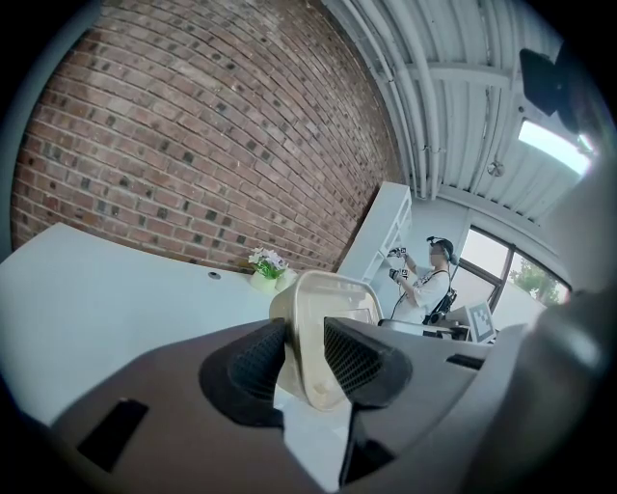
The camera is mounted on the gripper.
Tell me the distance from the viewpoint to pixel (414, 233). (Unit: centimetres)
201.5 cm

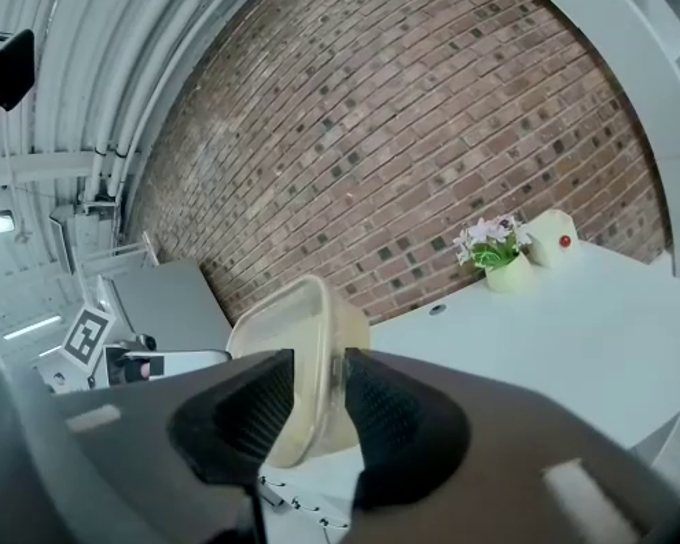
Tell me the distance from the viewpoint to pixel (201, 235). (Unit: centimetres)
107.3 cm

